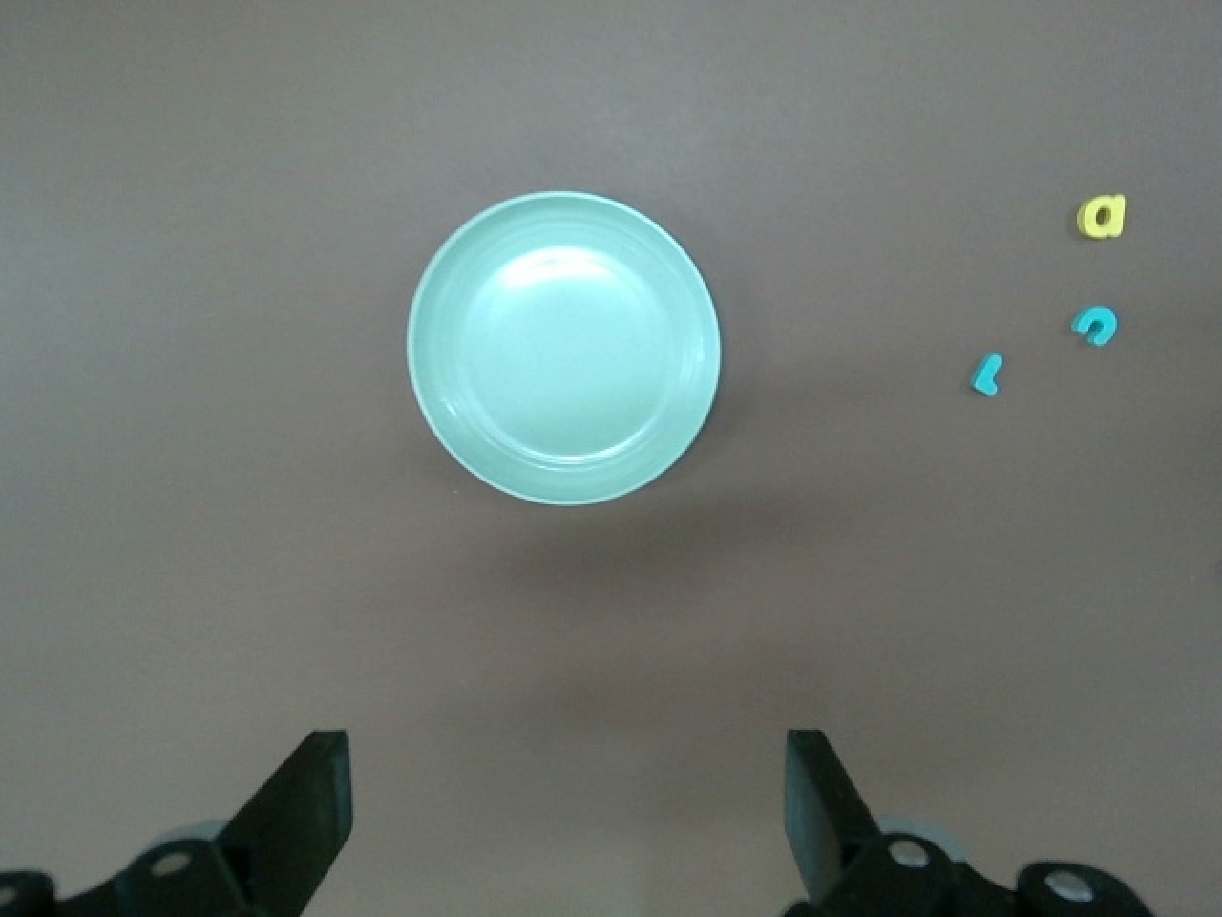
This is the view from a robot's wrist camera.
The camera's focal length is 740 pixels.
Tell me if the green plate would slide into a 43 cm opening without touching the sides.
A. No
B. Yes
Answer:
B. Yes
